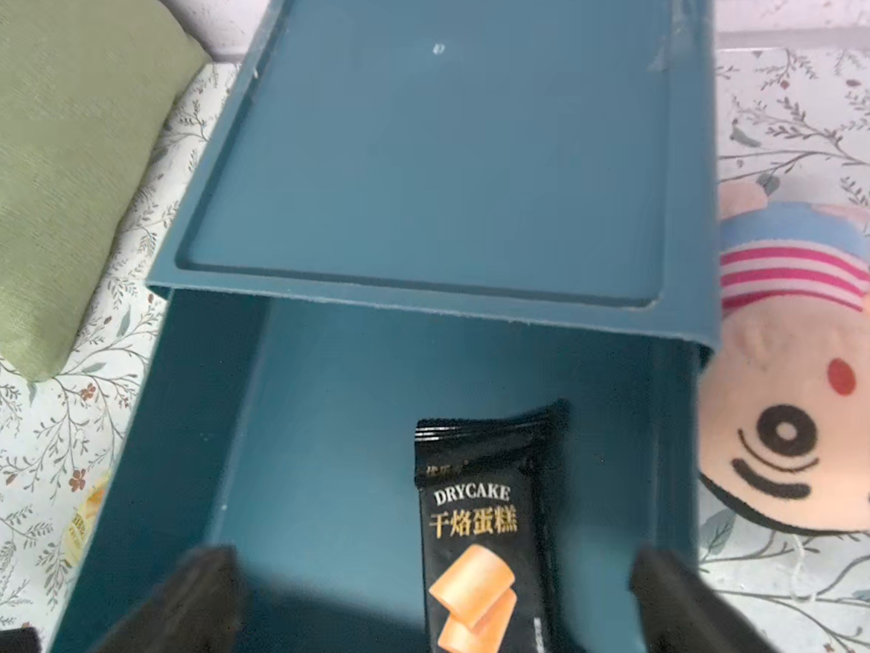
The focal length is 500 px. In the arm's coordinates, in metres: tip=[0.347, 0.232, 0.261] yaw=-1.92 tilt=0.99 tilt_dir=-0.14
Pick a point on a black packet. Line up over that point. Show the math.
Black packet: at (478, 500)
Where the gripper would land: (507, 585)
Offset right in the image ≈ -0.009 m
Offset up in the image ≈ 0.024 m
Image right, in the arm's axes = (cos(yaw), sin(yaw)) = (cos(-1.92), sin(-1.92)) = (-0.342, -0.940)
Image up, in the arm's axes = (-sin(yaw), cos(yaw)) = (0.940, -0.342)
Move = offset right · image right + offset up · image up = -0.009 · (-0.342, -0.940) + 0.024 · (0.940, -0.342) = (0.026, 0.000) m
Target = tip + move = (0.347, 0.232) + (0.026, 0.000) = (0.373, 0.232) m
Distance to move = √(0.026² + 0.000²) = 0.026 m
Lined up before moving (within 0.02 m)? 0.026 ≥ 0.02, so no
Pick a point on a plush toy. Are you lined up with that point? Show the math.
Plush toy: at (829, 430)
Where the gripper would land: (507, 585)
Offset right in the image ≈ 0.133 m
Offset up in the image ≈ 0.057 m
Image right, in the arm's axes = (cos(yaw), sin(yaw)) = (cos(-1.92), sin(-1.92)) = (-0.342, -0.940)
Image up, in the arm's axes = (-sin(yaw), cos(yaw)) = (0.940, -0.342)
Move = offset right · image right + offset up · image up = 0.133 · (-0.342, -0.940) + 0.057 · (0.940, -0.342) = (0.008, -0.145) m
Target = tip + move = (0.347, 0.232) + (0.008, -0.145) = (0.355, 0.087) m
Distance to move = √(0.008² + (-0.145)²) = 0.145 m
Lined up (within 0.02 m)? 0.145 ≥ 0.02, so no
